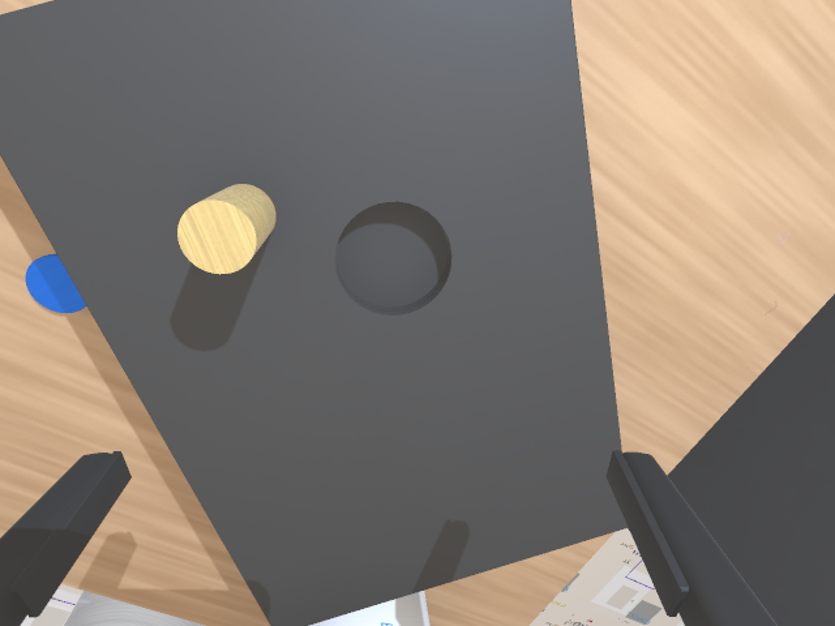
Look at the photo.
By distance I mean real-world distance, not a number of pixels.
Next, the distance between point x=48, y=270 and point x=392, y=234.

Roughly 11.0 centimeters.

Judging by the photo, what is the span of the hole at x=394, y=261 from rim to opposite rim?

Roughly 3.2 centimeters.

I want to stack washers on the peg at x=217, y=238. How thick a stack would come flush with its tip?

Roughly 2.8 centimeters.

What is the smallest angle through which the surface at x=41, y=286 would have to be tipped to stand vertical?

Roughly 90°.

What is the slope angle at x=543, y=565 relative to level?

Roughly 0°.

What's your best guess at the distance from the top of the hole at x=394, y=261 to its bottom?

Roughly 0.7 centimeters.

